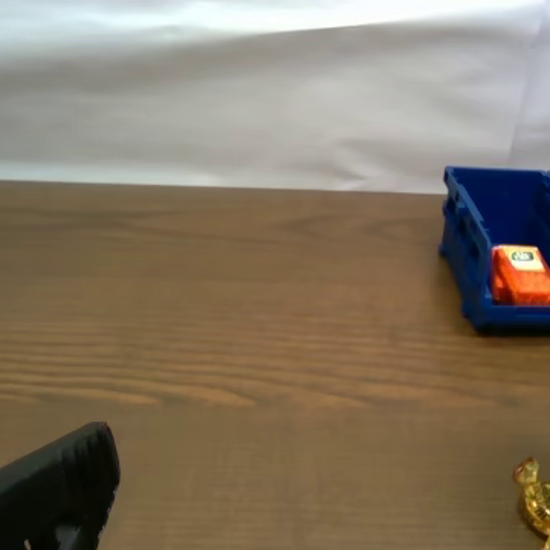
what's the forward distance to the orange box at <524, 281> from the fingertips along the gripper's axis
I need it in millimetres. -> 270 mm
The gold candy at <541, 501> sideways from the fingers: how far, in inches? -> 3.7 in right
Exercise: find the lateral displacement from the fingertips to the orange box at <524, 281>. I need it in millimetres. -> 118 mm right
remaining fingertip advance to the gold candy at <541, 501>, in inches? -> 4.4 in
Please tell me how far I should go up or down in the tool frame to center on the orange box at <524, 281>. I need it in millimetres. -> 97 mm down
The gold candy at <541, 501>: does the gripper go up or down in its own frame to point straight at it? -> down
